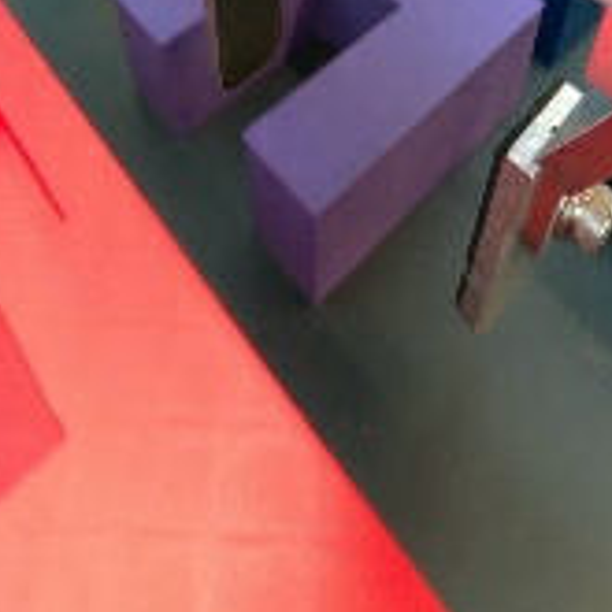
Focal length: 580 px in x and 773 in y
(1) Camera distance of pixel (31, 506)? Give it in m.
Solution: Roughly 0.089 m.
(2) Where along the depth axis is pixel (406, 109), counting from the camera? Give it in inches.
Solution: About 6.3 in from the camera.
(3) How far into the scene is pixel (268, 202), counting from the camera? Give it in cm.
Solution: About 16.2 cm from the camera.
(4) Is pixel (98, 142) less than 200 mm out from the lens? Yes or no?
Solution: yes
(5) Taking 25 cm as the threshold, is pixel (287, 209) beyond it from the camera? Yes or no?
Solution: no
